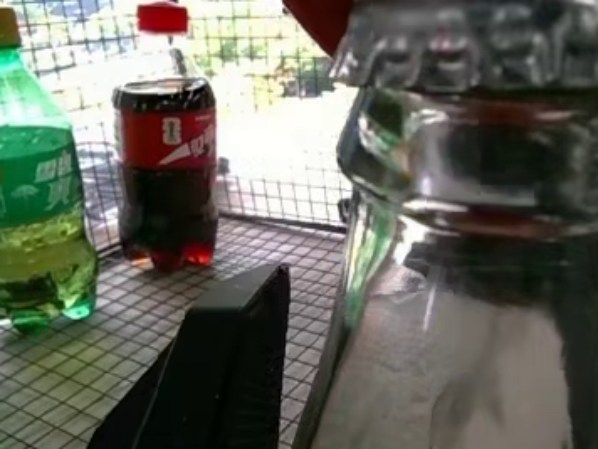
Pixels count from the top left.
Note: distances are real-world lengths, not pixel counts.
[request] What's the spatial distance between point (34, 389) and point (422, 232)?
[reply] Roughly 29.4 cm in a straight line.
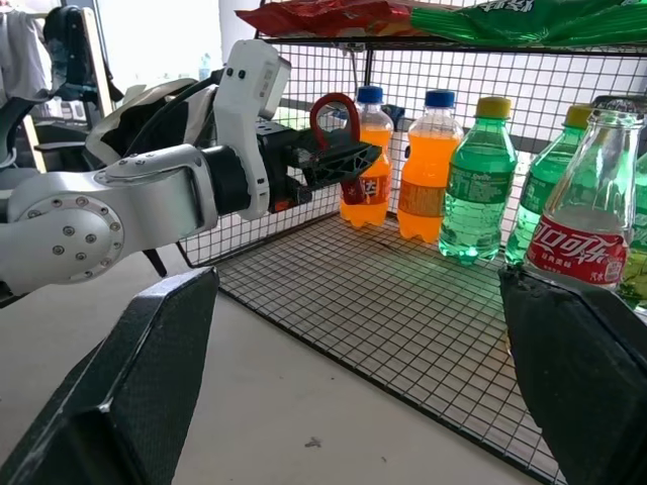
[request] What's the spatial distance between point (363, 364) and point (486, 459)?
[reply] Roughly 9.2 cm in a straight line.
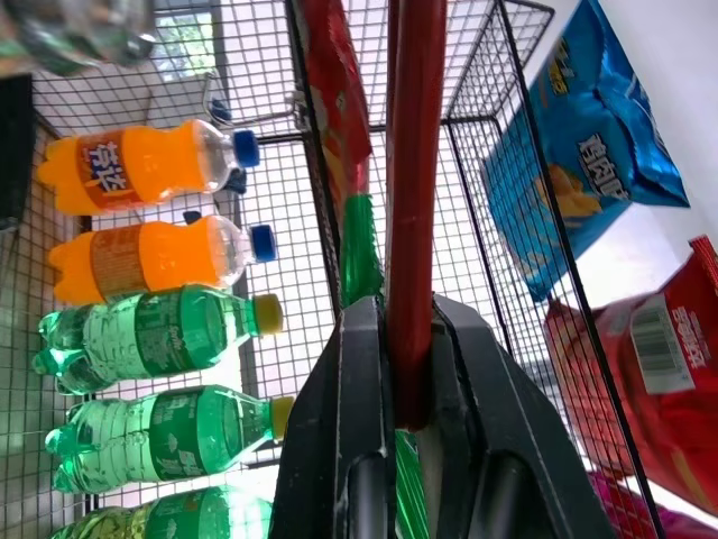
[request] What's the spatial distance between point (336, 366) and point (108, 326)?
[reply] Roughly 27.2 cm in a straight line.
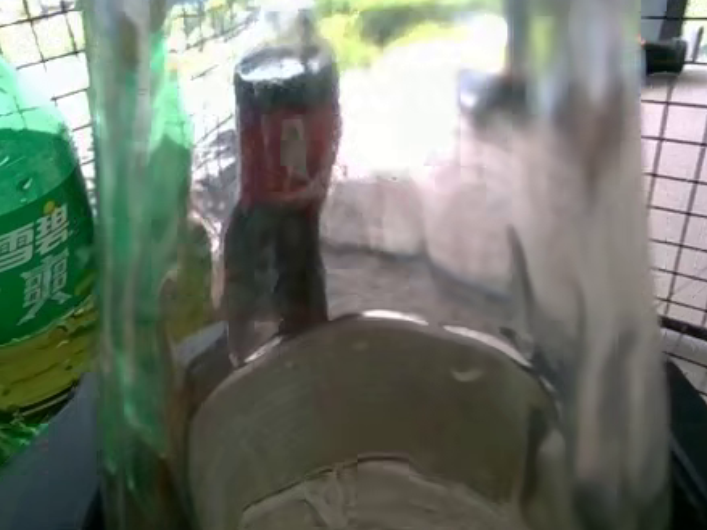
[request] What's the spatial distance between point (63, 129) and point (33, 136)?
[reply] Roughly 1.2 cm in a straight line.
